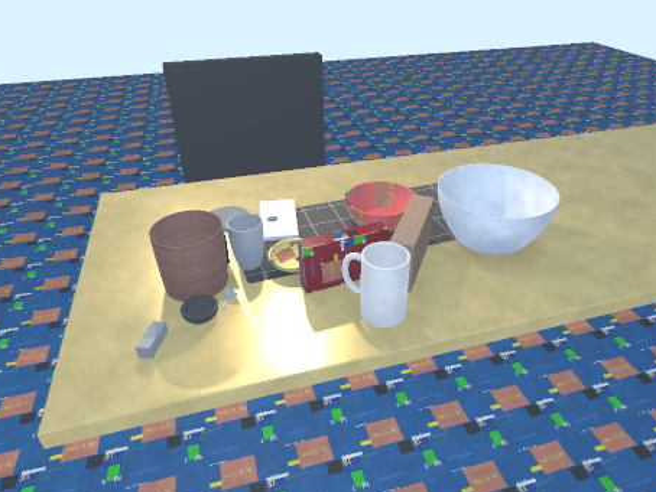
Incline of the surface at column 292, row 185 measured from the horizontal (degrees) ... 0°
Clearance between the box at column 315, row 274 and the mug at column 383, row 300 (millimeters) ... 27mm
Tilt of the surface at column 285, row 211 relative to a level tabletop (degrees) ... 1°
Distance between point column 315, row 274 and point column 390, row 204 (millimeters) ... 302mm
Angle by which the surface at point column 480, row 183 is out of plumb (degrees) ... 18°
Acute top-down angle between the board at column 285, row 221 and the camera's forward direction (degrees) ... 6°
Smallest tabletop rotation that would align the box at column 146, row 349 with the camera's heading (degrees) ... 10°
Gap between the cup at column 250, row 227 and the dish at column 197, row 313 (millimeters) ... 88mm
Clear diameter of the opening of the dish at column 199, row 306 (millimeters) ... 46mm
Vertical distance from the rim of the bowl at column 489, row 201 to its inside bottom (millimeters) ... 94mm
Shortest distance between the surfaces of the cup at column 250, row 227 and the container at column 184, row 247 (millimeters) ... 10mm
